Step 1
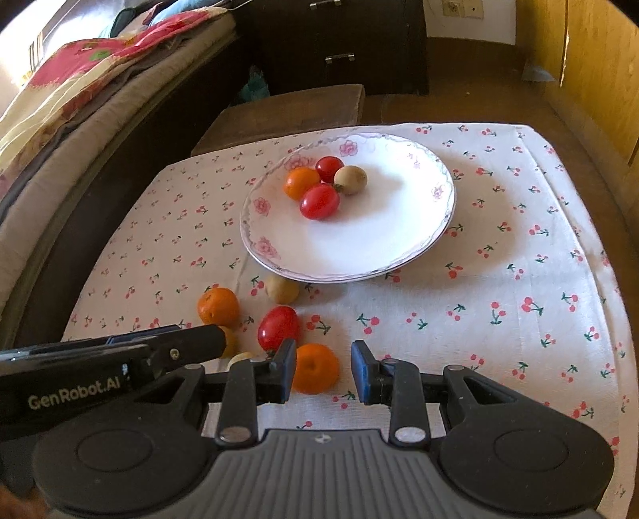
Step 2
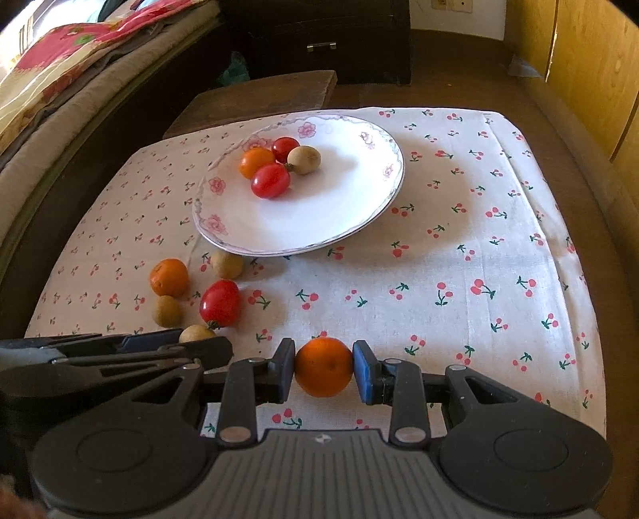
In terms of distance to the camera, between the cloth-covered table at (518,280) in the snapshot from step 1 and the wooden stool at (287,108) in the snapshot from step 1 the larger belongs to the wooden stool.
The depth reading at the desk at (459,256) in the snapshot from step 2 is 20.6 centimeters.
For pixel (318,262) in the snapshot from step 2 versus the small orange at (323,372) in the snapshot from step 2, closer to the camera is the small orange at (323,372) in the snapshot from step 2.
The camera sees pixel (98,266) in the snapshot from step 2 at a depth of 27.3 centimeters.
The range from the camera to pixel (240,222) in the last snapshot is 25.4 centimeters.
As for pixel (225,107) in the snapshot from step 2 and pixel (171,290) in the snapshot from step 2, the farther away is pixel (225,107) in the snapshot from step 2.
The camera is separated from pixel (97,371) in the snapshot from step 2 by 8.6 centimeters.
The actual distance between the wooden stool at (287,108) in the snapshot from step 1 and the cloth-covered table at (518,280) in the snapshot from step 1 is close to 42.2 centimeters.
